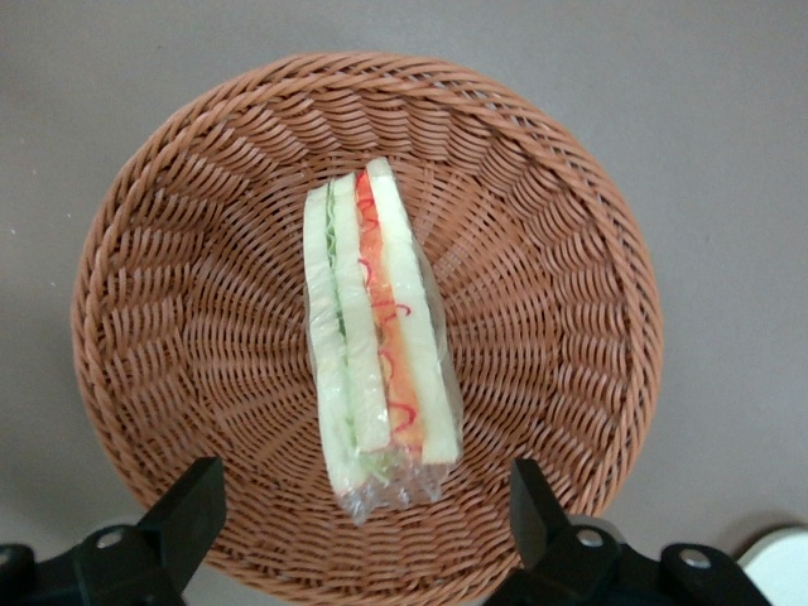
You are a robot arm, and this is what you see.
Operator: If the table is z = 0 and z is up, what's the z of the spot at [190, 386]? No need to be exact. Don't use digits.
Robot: fifteen millimetres
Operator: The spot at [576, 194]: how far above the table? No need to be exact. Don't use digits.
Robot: fifty-five millimetres
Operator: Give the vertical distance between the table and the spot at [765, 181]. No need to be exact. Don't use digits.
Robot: zero millimetres
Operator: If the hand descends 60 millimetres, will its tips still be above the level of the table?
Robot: yep
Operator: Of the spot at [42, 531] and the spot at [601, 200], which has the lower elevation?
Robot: the spot at [42, 531]
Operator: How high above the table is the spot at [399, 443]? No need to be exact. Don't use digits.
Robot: one hundred thirty millimetres
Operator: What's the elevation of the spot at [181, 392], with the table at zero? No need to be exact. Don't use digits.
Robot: nineteen millimetres
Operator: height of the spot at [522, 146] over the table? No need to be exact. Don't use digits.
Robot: fifty-six millimetres
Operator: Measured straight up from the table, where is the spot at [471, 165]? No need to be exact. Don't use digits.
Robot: twenty-one millimetres
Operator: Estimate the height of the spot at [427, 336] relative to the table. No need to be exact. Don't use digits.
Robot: one hundred two millimetres
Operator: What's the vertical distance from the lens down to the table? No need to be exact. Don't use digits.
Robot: two hundred eighty-five millimetres
